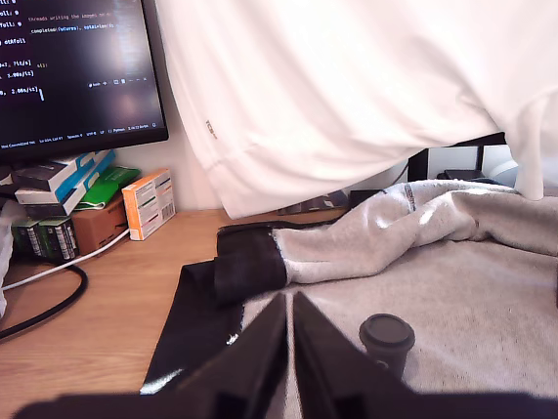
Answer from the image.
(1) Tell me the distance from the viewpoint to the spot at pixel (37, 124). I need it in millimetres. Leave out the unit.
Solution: 520
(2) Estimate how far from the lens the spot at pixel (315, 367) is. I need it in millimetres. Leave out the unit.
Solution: 89
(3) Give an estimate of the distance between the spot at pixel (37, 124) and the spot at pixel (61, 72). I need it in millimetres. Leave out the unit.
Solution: 67
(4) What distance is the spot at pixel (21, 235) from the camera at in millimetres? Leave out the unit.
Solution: 538
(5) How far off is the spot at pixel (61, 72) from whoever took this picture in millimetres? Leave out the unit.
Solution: 513
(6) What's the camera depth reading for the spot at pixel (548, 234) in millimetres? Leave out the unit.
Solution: 456
